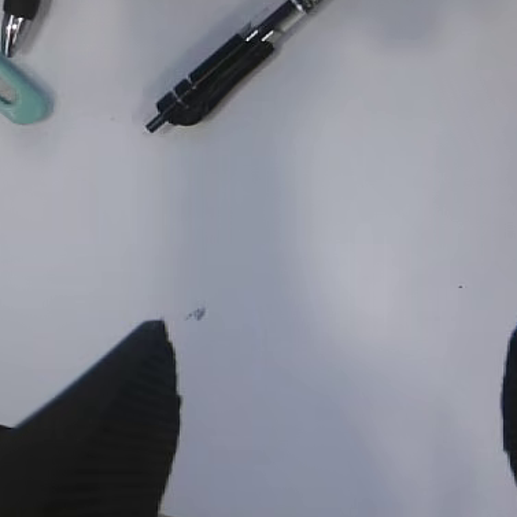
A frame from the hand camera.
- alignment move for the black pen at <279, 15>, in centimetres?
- To line the gripper up with the black pen at <279, 15>, it should move 2 cm to the left and 3 cm up.
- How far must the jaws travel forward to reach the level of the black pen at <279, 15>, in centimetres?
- The approach depth from the fingertips to the black pen at <279, 15> is about 16 cm.
